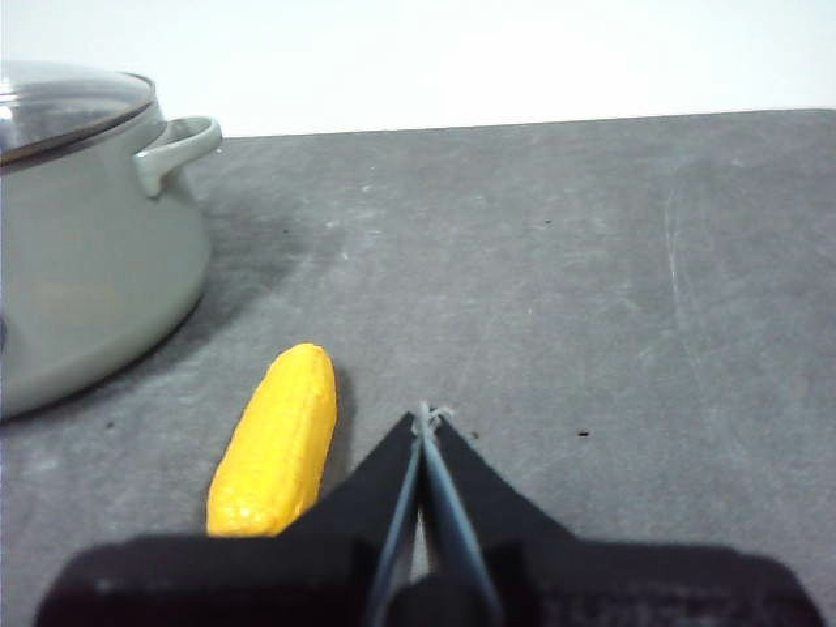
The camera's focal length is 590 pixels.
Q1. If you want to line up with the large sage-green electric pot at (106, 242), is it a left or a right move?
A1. left

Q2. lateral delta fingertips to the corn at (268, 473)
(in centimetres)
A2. left by 6.3cm

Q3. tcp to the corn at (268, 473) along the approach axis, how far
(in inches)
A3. ~3.2in

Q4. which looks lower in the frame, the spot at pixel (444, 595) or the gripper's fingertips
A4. the spot at pixel (444, 595)

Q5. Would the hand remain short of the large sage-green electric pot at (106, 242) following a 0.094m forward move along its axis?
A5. yes

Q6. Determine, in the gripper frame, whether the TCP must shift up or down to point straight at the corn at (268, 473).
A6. down

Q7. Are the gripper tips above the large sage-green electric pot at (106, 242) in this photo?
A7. no

